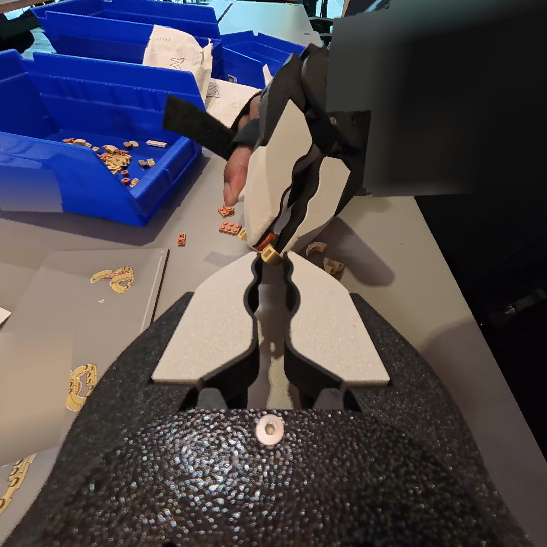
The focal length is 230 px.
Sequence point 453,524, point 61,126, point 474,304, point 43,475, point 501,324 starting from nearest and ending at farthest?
point 453,524
point 43,475
point 501,324
point 474,304
point 61,126

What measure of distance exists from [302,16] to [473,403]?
2.319m

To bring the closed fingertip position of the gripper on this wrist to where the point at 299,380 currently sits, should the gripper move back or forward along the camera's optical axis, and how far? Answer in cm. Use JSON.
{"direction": "back", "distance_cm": 7.1}

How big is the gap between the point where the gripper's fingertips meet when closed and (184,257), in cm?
15.3

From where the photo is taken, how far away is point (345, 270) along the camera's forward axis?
25.7 centimetres

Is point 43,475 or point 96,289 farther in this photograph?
point 96,289

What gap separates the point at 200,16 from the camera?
532 millimetres

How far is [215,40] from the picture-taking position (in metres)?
0.550

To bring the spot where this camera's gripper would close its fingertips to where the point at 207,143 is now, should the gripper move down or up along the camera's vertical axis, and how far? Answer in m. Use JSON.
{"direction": "up", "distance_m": 0.084}

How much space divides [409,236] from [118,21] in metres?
0.612

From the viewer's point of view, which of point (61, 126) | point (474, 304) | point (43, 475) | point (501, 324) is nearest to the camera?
point (43, 475)

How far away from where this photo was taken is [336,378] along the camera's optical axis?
0.063 metres

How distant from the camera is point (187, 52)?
380mm

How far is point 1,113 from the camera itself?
0.329 metres

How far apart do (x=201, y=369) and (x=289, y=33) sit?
5.813 feet

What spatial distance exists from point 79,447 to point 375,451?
6.2 cm

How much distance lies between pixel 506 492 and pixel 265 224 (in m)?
0.241

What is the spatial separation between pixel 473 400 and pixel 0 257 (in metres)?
0.479

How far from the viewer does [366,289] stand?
9.60 inches

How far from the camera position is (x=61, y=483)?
0.045 meters

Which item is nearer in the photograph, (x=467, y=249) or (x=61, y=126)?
(x=467, y=249)

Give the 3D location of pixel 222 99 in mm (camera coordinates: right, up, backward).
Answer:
(-89, 306, -403)

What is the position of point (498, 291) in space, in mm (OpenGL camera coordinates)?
(206, -16, -210)

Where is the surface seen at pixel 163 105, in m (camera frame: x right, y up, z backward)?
(-0.164, 0.252, -0.344)

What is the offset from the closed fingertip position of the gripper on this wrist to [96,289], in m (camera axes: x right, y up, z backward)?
(-0.175, -0.027, -0.086)

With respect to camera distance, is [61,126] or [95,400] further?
[61,126]

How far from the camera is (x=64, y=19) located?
1.381 ft
